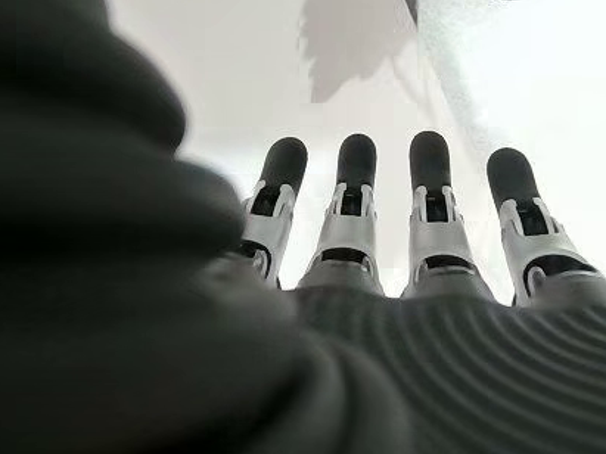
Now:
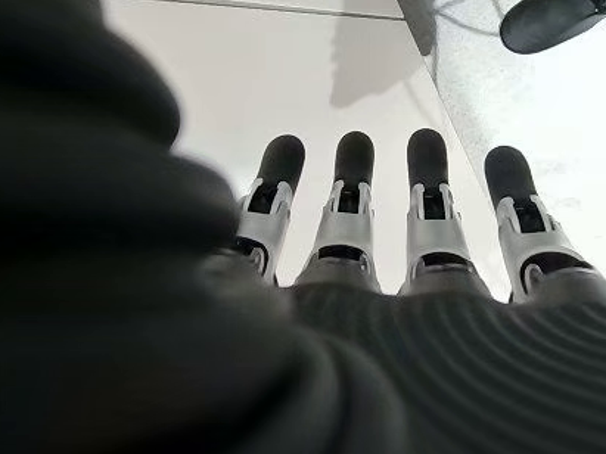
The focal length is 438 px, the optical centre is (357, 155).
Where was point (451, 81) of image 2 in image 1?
[434, 29]
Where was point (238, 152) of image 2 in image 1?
[213, 81]
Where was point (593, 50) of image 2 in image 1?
out of view
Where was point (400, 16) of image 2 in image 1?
out of view
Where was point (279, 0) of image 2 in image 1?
out of view
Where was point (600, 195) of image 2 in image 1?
[577, 145]
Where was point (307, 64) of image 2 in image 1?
out of view
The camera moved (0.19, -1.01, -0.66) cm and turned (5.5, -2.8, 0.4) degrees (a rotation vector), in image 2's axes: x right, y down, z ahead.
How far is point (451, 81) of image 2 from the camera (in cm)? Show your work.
In image 1: (434, 29)
Lens distortion: small
Without the rotation = (434, 29) rotated by (-5.5, 2.8, -0.4) degrees = (454, 72)
Parallax in y = 72 − 81 = -9 px, too small to triangulate
Estimated depth ≈ 52.6 cm
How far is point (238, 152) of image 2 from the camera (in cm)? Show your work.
In image 1: (213, 81)
Lens distortion: small
Without the rotation = (213, 81) rotated by (-5.5, 2.8, -0.4) degrees = (237, 125)
Parallax in y = 125 − 152 = -27 px
Pixels from centre = 125 − 155 = -30 px
Depth = (focal length × move down − pixels from centre × move ahead) ÷ parallax = (438 × (-1.01) − (-30) × (-0.66)) ÷ (-27) = (-442.38 − 19.8) ÷ (-27) = -462.18 ÷ (-27) = 17.1 cm
